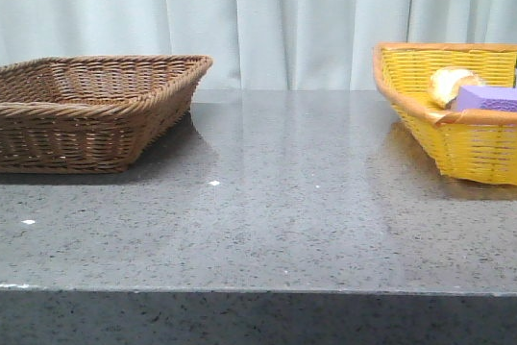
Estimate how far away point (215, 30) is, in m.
0.798
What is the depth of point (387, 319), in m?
0.255
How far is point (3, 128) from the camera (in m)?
0.369
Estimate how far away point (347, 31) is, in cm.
81.9
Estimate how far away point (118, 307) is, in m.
0.256
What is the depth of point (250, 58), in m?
0.812
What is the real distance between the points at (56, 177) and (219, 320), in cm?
24.5
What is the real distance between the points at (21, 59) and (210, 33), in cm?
34.0
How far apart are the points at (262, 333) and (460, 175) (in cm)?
20.9
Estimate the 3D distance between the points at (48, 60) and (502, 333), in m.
0.857
